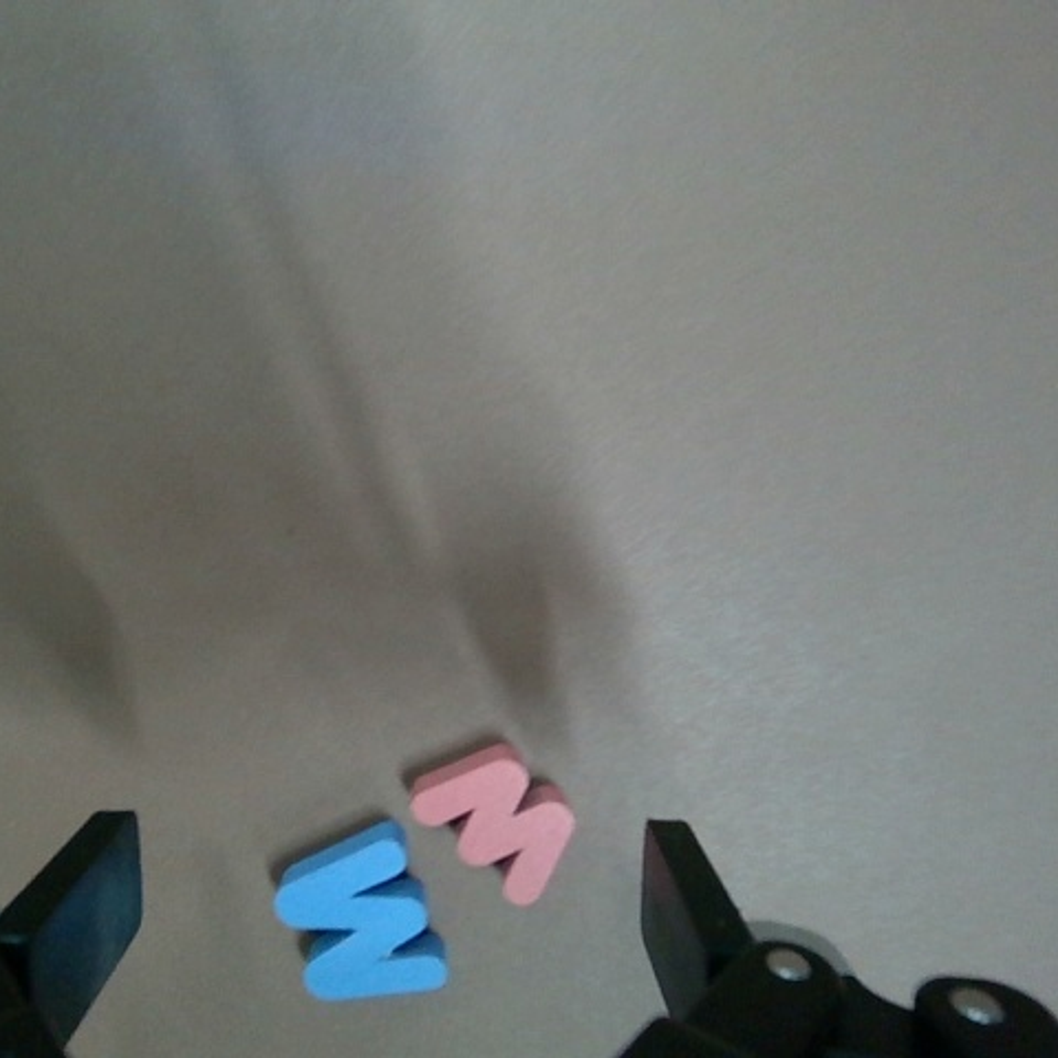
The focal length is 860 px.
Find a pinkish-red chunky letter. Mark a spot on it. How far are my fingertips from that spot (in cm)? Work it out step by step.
Where the fingertips would meet: at (394, 861), depth ≈ 16.4 cm
Pinkish-red chunky letter: at (497, 818), depth ≈ 18.0 cm
Ahead = object depth - fingertip depth = 18.0 - 16.4 = 1.6 cm
Right of the fingertips ≈ 2.1 cm
Down from the fingertips ≈ -0.3 cm
Distance = √(ahead² + right² + down²) = √(1.6² + 2.1² + (-0.3)²) = 2.7 cm
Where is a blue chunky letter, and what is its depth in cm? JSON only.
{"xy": [364, 942], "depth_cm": 18.4}
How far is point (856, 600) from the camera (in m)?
0.179
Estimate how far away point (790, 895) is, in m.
0.193
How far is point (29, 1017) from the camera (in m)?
0.086
